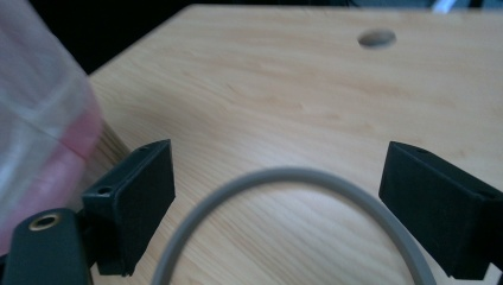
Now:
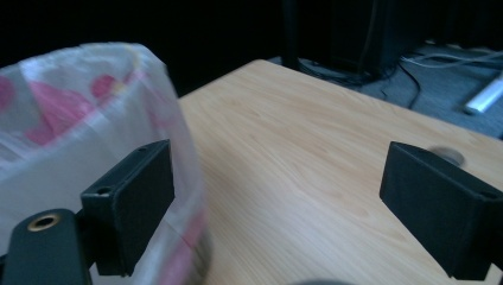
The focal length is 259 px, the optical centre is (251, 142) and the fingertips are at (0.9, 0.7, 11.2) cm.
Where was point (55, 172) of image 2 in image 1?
out of view
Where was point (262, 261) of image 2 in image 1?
[197, 177]
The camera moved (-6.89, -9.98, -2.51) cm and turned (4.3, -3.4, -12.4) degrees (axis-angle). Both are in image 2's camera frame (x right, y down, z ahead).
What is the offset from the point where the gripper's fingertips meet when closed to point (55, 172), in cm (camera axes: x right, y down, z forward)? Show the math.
In image 1: out of view, so can't triangulate
Estimated depth ≈ 14.0 cm
Right of the camera = (x − centre x) × depth / focal length = (55 − 251) × 14.0 / 259 = -10.6 cm
Down from the camera = (y − centre y) × depth / focal length = (172 − 142) × 14.0 / 259 = 1.6 cm
Offset = (right, down, depth) − fingertips = (-10.6, 1.6, 14.0) − (0.9, 0.7, 11.2) = (-11.5, 0.9, 2.8) cm
Between the fingers? no
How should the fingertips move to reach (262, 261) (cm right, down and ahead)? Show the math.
In image 1: (197, 177)
Lens distortion: small
With the camera's turn undone = (197, 177) rotated by (-4.3, 3.4, 12.4) degrees = (204, 186)
Shift in y = 186 − 261 = -75 px
Pixels from centre = 186 − 142 = 44 px
Depth = (focal length × move down − pixels from centre × move ahead) / shift = (259 × (-9.98) − 44 × (-2.51)) / (-75) = (-2584.82 − (-110.44)) / (-75) = -2474.38 / (-75) = 33.0 cm
Right of the camera ≈ 1.5 cm
Down from the camera ≈ 15.3 cm
Offset = (right, down, depth) − fingertips = (1.5, 15.3, 33.0) − (0.9, 0.7, 11.2) = (0.6, 14.6, 21.8) cm
Between the fingers? no
